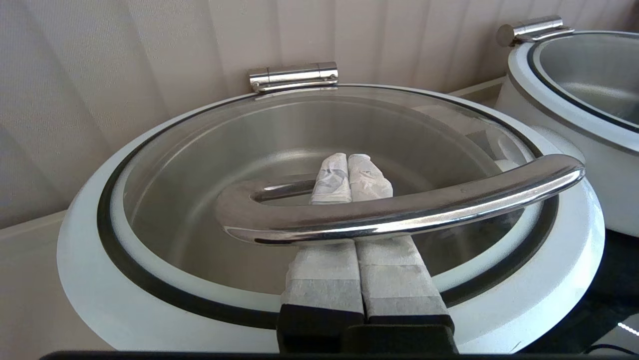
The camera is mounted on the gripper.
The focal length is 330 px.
The spot at pixel 222,74 appears at a camera distance of 41.4 centimetres.
Measured in 3D, the distance from the spot at pixel 585,37 to the spot at pixel 19,93 is 76.5 centimetres.
A straight line from the spot at pixel 222,74 to the spot at pixel 459,87 would be 43.6 centimetres long.
In terms of distance to the camera, between the spot at pixel 459,87 and the spot at pixel 19,93 the larger belongs to the spot at pixel 459,87.
Judging by eye, the spot at pixel 217,61 is 40.2 centimetres from the camera.
Looking through the camera, the spot at pixel 34,139 is about 36.5 centimetres away.
